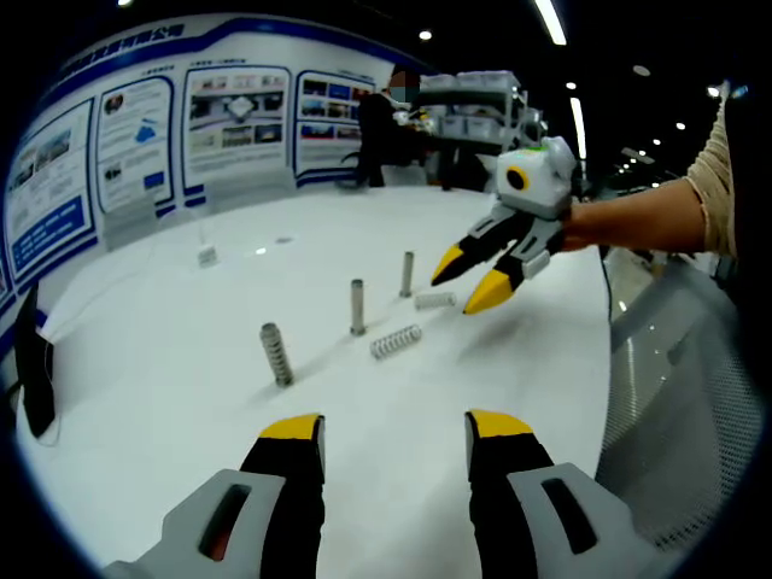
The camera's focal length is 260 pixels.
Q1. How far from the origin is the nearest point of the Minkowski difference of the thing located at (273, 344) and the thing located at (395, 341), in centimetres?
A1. 7.2

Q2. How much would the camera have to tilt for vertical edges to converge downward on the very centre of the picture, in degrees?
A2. 61

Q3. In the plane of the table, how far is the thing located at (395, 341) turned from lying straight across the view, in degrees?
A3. 36

